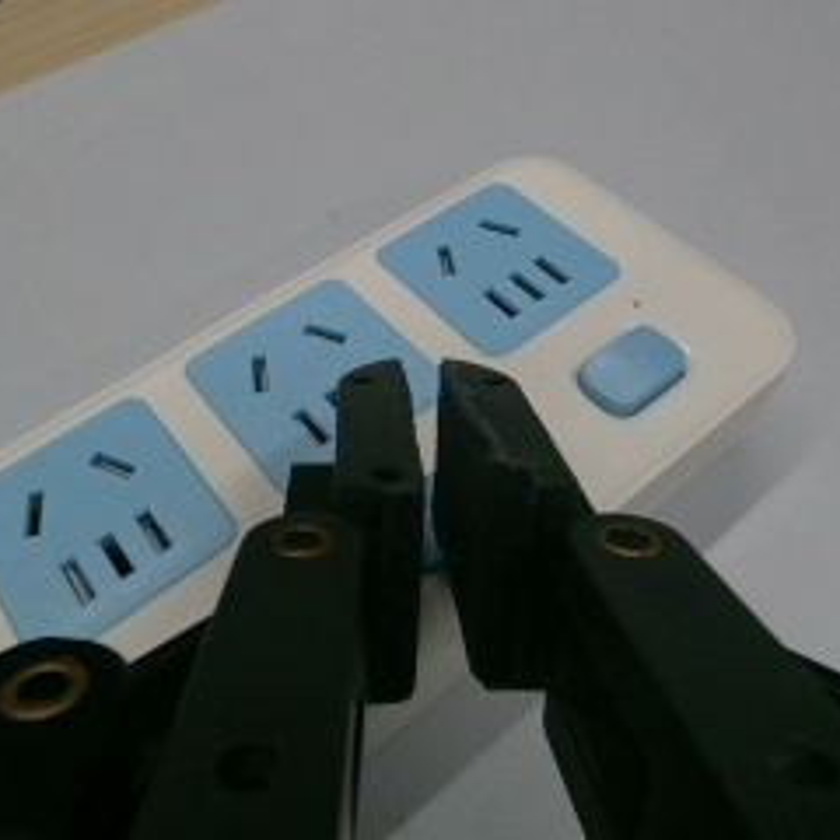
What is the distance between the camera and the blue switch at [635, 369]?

12.5cm

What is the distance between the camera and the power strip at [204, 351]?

13.2cm

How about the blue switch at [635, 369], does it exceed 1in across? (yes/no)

No

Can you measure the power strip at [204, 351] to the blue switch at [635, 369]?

7.3cm

